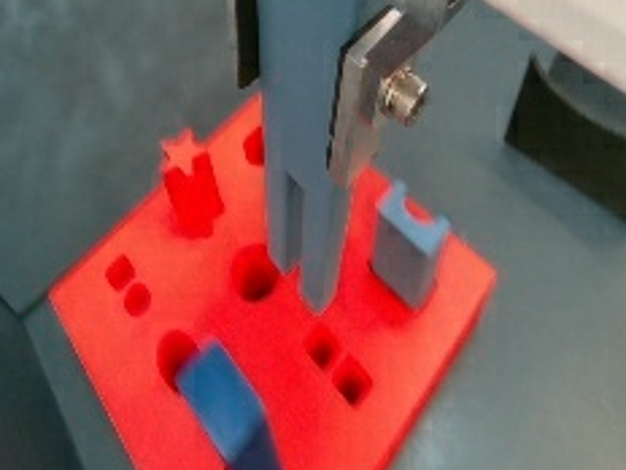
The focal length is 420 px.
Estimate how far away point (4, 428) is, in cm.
26.4
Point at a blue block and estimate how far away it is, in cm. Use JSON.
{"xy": [219, 395], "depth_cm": 16.2}
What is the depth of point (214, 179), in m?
0.317
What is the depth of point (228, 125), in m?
0.382
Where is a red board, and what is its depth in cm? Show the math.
Location: (341, 390)
Endpoints: (119, 225), (395, 451)
Apparent span = sqrt((395 - 119)^2 + (451 - 225)^2) = 357 px
Physical span ≈ 23.6 cm
Depth = focal length * physical span / apparent span = 420 * 23.6 / 357 = 27.8 cm
